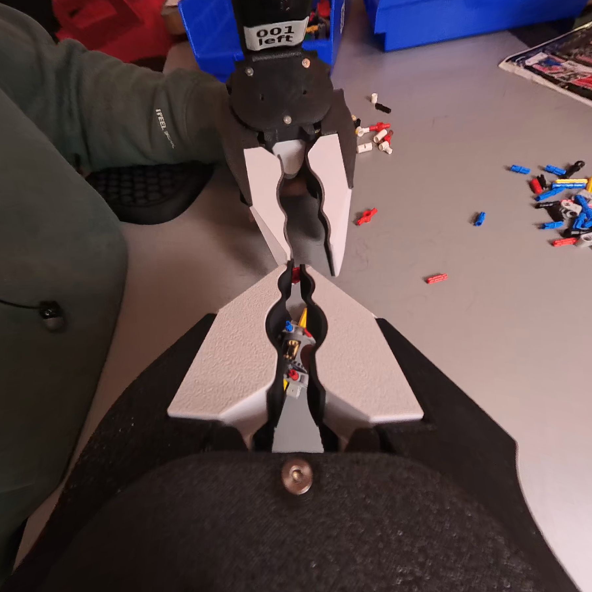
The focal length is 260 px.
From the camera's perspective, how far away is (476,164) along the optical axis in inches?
10.50

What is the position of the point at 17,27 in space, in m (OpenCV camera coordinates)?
(-0.256, -0.247, 0.240)

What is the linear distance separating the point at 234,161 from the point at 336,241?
93 mm

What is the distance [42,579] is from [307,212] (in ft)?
0.891

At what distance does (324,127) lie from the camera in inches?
7.43

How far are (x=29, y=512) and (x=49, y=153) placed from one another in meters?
0.275

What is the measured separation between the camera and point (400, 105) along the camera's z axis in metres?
0.333

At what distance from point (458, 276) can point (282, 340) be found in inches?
6.00

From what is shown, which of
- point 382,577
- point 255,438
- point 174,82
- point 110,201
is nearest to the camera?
point 382,577

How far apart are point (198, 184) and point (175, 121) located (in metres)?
0.064

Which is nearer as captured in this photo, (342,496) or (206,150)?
(342,496)

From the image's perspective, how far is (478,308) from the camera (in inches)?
7.92

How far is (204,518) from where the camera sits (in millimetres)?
45

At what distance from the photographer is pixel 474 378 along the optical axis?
180 millimetres

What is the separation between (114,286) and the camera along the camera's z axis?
0.841 feet

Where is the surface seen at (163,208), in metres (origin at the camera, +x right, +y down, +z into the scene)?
(-0.147, -0.098, 0.292)

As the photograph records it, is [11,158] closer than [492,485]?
No

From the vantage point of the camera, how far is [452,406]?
0.218 ft

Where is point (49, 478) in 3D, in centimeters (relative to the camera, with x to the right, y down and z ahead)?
(-16.8, 12.3, 18.5)

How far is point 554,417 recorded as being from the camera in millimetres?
163

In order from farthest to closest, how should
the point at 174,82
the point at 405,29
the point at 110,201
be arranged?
the point at 405,29, the point at 110,201, the point at 174,82

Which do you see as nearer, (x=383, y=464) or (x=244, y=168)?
(x=383, y=464)

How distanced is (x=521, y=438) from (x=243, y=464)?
0.625ft
